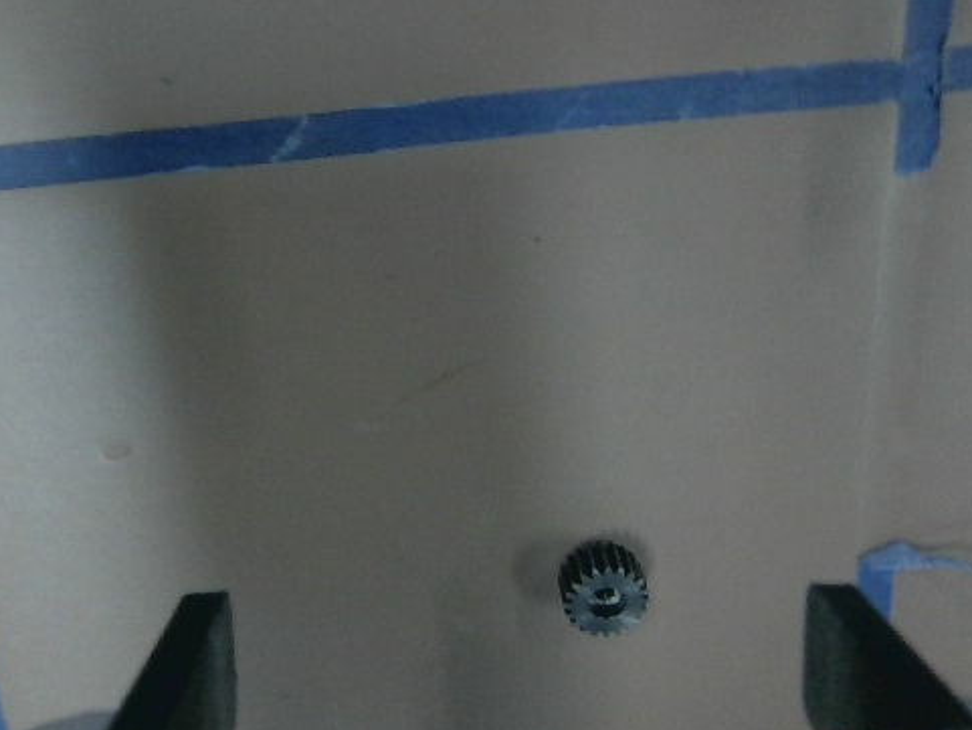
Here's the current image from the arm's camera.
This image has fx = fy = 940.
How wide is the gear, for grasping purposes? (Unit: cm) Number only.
2.1

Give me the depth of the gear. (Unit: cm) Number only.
23.3

